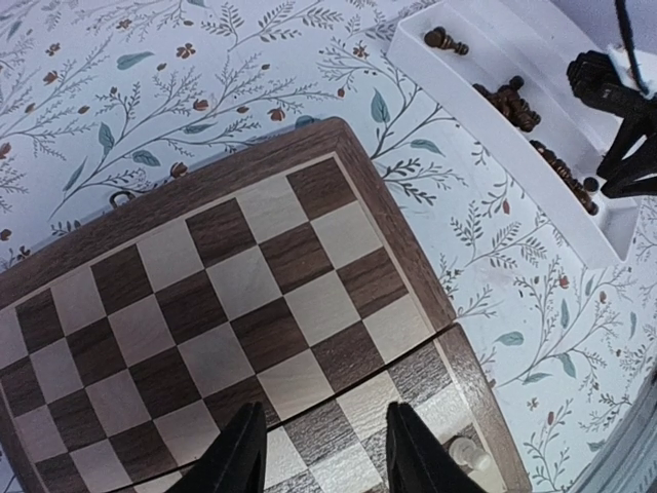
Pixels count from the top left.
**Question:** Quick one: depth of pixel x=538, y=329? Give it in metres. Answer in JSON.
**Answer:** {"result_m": 0.222}

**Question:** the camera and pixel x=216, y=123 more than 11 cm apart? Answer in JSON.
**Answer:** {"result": true}

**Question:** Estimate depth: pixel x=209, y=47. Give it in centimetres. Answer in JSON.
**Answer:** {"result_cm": 24.0}

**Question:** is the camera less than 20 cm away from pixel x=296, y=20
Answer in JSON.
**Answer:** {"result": false}

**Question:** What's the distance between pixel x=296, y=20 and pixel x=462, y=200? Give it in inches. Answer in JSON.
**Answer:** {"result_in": 8.1}

